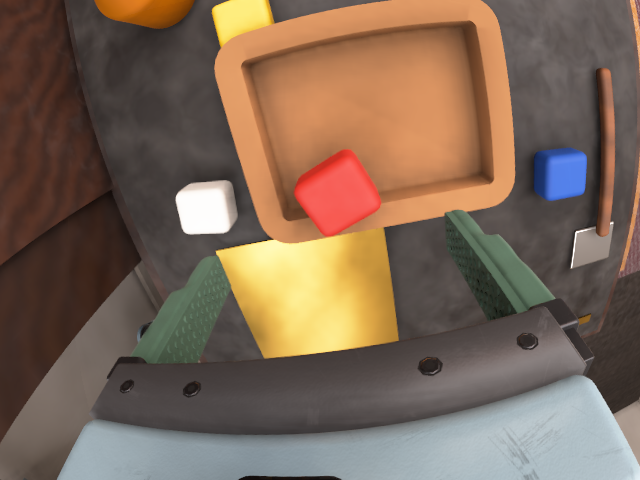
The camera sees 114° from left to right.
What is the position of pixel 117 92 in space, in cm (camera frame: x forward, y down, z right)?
(26.4, -15.4, -21.2)

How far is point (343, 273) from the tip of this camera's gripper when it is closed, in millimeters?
193

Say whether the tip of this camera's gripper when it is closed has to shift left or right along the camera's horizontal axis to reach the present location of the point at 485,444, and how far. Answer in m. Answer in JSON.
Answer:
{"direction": "right", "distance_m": 0.020}

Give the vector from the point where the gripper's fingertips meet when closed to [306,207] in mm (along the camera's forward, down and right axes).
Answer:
(84, -30, -15)

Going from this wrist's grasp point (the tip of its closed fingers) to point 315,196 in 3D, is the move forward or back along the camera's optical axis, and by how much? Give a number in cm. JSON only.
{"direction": "forward", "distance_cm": 7.9}

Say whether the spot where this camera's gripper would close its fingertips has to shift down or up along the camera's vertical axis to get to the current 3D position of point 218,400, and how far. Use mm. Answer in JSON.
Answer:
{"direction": "down", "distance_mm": 27}

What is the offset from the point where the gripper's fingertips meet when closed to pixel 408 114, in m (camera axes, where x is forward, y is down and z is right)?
(0.113, -0.118, 0.074)

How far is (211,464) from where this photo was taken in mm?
44

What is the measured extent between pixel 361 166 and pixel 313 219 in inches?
2.12

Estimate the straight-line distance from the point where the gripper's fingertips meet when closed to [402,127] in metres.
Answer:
0.17

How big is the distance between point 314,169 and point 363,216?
53mm

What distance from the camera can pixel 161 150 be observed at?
293 millimetres

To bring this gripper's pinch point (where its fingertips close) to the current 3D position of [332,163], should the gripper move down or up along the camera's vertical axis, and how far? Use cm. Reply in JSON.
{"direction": "up", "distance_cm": 6.1}

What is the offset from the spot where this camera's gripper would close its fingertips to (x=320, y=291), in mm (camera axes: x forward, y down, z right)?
(202, 52, -5)

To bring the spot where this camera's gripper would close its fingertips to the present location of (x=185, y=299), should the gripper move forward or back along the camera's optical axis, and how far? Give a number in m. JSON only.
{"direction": "back", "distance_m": 0.029}

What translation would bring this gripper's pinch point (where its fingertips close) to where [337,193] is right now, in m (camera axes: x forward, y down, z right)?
(0.077, -0.039, 0.007)

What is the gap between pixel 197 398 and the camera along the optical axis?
5.9 cm

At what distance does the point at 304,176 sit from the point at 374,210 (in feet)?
0.20

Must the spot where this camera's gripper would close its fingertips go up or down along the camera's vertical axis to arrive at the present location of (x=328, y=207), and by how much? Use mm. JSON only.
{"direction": "up", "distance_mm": 30}

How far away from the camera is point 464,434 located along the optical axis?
0.04m
